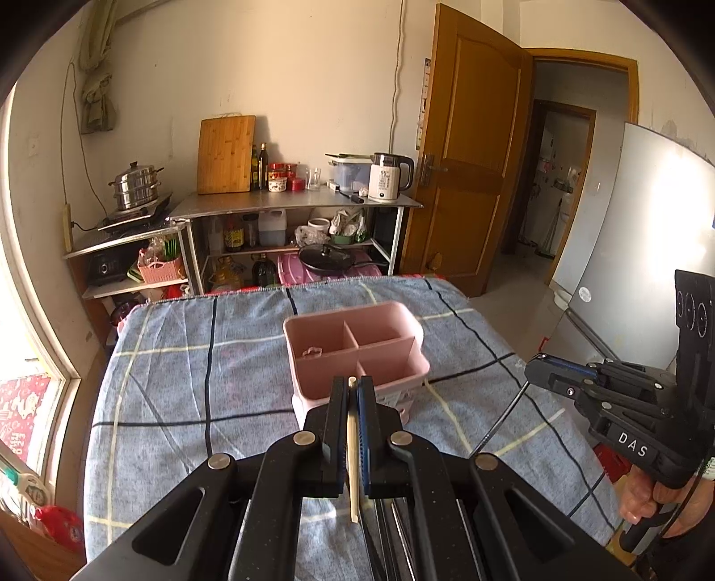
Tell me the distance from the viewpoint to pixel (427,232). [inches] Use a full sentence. The z-distance from the camera to pixel (427,232) is 60.4 inches.
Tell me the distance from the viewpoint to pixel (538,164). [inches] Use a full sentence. The z-distance from the camera to pixel (538,164) is 96.2 inches.
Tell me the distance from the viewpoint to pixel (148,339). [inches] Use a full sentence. The z-distance from the camera to pixel (148,339) is 16.5 inches.
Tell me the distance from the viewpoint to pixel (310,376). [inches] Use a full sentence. The z-distance from the camera to pixel (310,376) is 11.3 inches.
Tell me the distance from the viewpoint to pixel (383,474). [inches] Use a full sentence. The z-distance from the camera to pixel (383,474) is 2.7 inches.
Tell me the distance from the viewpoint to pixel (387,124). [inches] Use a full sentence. The z-distance from the camera to pixel (387,124) is 54.8 inches.
